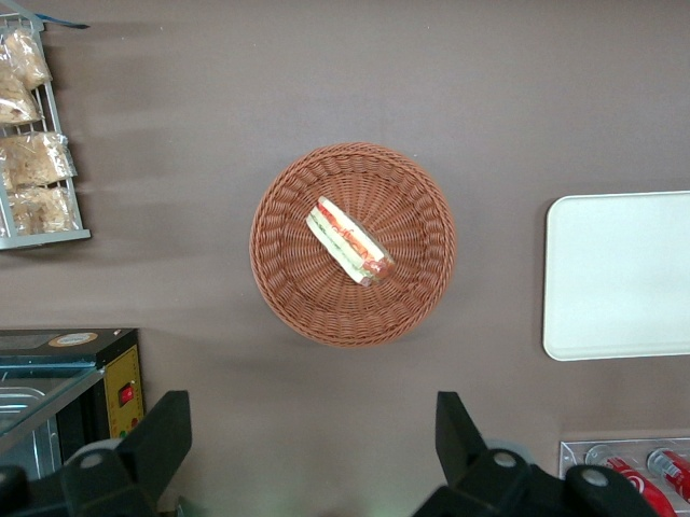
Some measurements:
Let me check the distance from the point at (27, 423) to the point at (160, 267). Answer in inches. 10.3 inches.
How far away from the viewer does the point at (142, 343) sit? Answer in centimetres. 63.9 centimetres.
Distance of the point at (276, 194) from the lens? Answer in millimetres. 558 millimetres.
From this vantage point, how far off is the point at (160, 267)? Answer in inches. 24.5 inches.
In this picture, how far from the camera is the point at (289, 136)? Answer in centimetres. 59.6 centimetres.
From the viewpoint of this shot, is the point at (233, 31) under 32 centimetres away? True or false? False.
